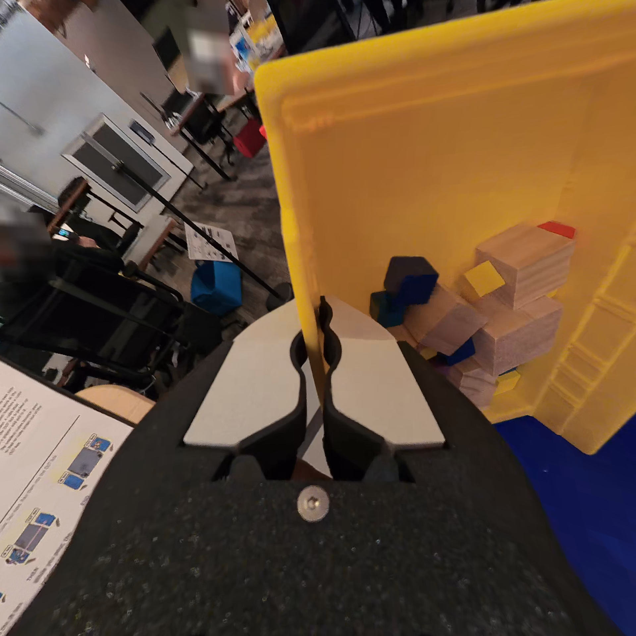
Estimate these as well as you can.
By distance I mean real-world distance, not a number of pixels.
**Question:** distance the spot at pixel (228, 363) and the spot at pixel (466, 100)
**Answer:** 17.2 cm

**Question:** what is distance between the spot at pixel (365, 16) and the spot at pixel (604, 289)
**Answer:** 484.4 cm

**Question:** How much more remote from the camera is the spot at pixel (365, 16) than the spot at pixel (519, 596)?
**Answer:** 324.7 cm

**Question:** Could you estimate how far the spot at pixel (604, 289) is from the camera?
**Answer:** 17.5 cm

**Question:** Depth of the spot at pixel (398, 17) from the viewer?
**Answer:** 255.7 cm

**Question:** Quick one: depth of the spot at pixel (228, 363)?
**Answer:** 8.6 cm

